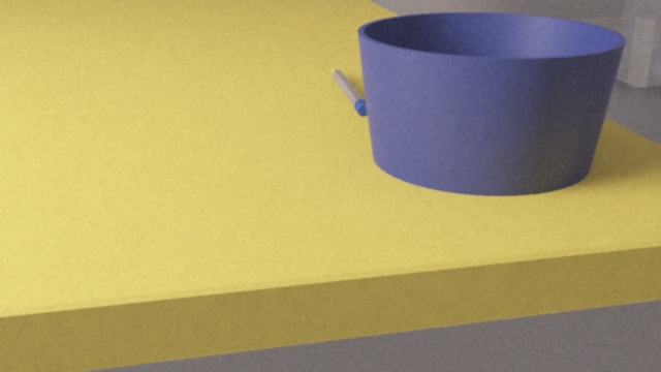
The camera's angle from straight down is 69°.
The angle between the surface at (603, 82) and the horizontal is 82°.
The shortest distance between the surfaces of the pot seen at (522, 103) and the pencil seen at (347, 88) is 1.6 inches.
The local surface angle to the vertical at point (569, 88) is 7°.
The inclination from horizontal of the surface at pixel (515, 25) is 84°.
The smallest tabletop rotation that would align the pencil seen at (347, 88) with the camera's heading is 9°.
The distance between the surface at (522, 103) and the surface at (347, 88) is 8.4 inches.
